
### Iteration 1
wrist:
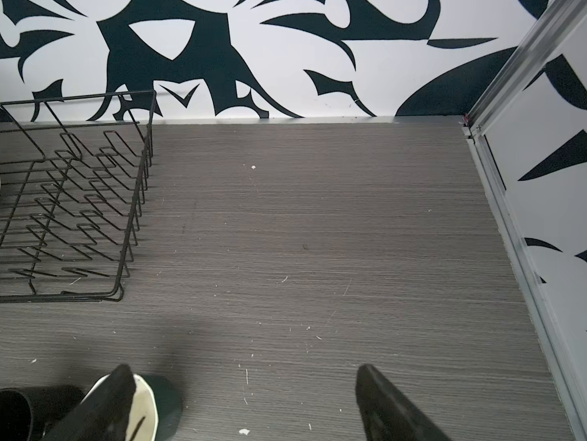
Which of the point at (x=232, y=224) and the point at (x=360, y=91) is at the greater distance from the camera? The point at (x=360, y=91).
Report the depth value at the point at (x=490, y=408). 366 mm.
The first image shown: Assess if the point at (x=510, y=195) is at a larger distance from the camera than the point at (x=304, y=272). Yes.

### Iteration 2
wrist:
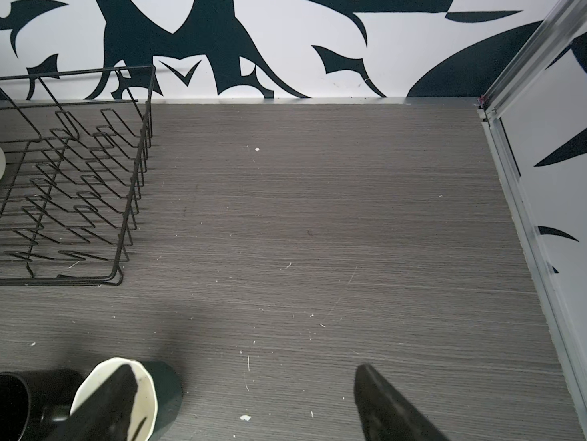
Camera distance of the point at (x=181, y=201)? 438 mm.
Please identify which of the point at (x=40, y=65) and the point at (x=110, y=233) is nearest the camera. The point at (x=110, y=233).
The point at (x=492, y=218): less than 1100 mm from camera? Yes.

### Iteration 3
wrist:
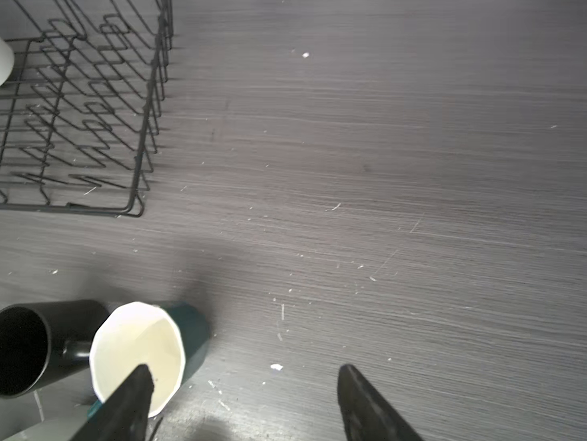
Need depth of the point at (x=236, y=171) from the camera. 355 mm.
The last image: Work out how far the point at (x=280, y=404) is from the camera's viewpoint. 298 mm.
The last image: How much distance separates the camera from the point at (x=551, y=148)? 366 mm.
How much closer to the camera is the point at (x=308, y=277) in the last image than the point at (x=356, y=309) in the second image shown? 61 mm.
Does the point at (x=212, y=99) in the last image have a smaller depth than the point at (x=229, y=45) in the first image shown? Yes.
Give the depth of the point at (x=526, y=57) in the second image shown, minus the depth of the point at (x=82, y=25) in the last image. 107 mm.
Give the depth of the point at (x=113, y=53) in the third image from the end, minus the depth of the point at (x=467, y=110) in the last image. 87 mm.
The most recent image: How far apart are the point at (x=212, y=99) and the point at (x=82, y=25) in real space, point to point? 284 mm.
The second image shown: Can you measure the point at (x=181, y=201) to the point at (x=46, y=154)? 268 mm.
